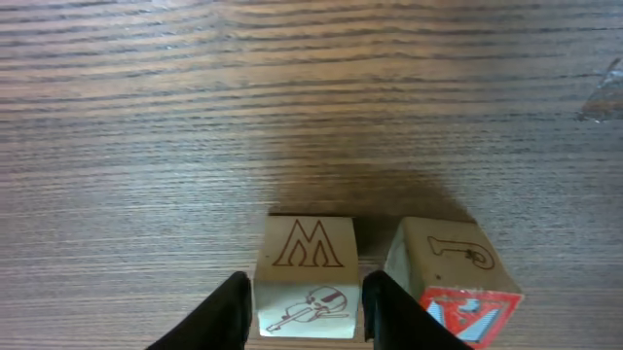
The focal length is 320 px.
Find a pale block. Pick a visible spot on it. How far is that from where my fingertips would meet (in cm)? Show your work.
Where the fingertips would meet: pixel (309, 287), depth ≈ 9.5 cm
Pale block: pixel (306, 281), depth ≈ 8.9 cm
Ahead = object depth - fingertip depth = 8.9 - 9.5 = -0.6 cm
Right of the fingertips ≈ -0.1 cm
Down from the fingertips ≈ -0.4 cm
Distance = √(ahead² + right² + down²) = √((-0.6)² + (-0.1)² + (-0.4)²) = 0.7 cm
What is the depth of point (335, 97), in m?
0.090
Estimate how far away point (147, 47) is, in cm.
8.3
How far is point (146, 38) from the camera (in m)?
0.082
